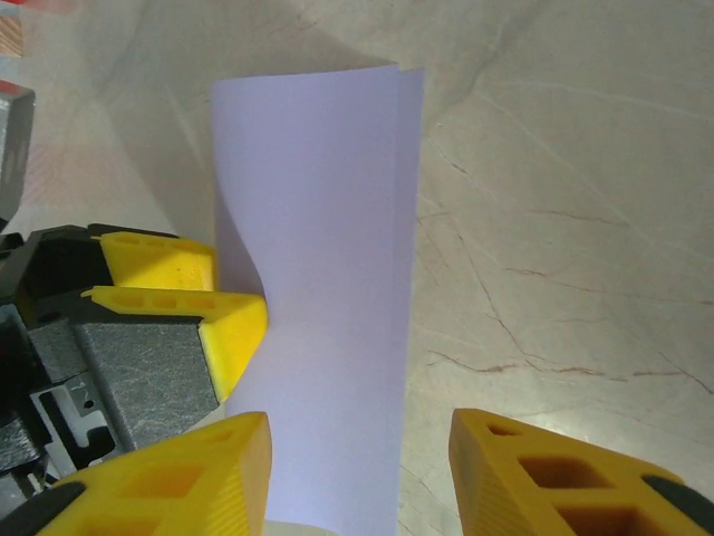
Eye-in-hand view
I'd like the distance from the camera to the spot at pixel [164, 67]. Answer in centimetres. 23.0 cm.
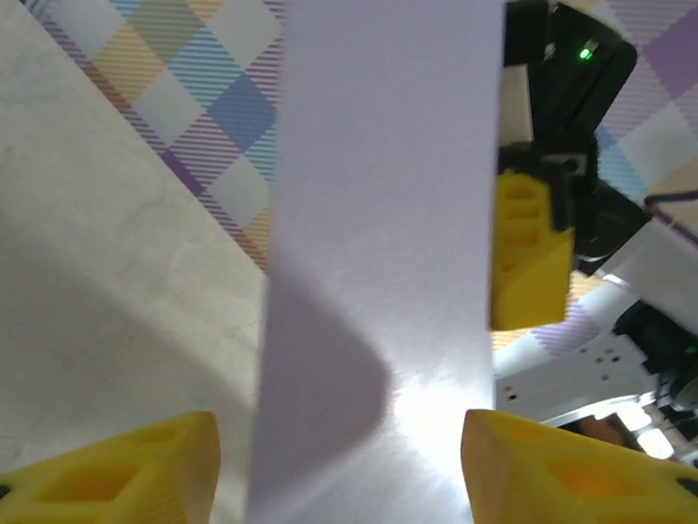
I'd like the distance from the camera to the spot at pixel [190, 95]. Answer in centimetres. 72.1 cm.
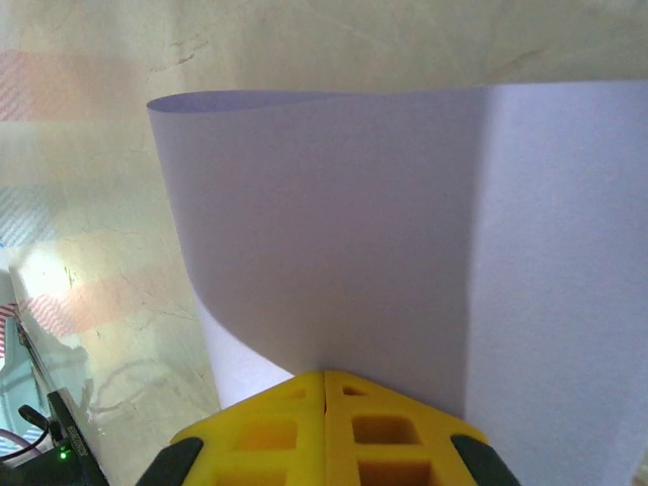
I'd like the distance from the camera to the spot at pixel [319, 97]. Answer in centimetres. 7.8 cm.
